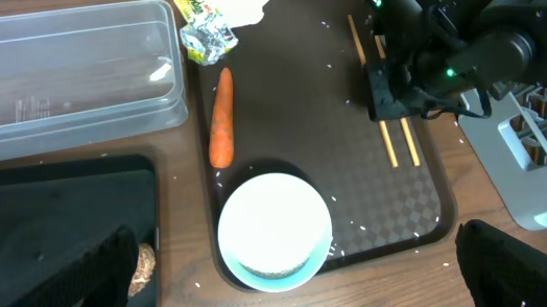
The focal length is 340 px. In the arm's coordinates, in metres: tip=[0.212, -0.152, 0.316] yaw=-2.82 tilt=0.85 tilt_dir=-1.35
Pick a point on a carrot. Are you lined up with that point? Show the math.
Carrot: pixel (222, 146)
Where the gripper would land if lowered vertically: (262, 251)
Offset right in the image ~ -0.053 m
Offset up in the image ~ 0.116 m
Image right, in the arm's axes = (cos(yaw), sin(yaw)) = (cos(-2.82), sin(-2.82)) = (-0.949, -0.316)
Image up, in the arm's axes = (-sin(yaw), cos(yaw)) = (0.316, -0.949)
Move = offset right * image right + offset up * image up = -0.053 * (-0.949, -0.316) + 0.116 * (0.316, -0.949) = (0.087, -0.093) m
Target = tip + move = (0.212, -0.152) + (0.087, -0.093) = (0.299, -0.245) m
Length of the move = sqrt(0.087**2 + (-0.093)**2) = 0.127 m
Lined up (within 0.02 m)? 0.127 >= 0.02, so no
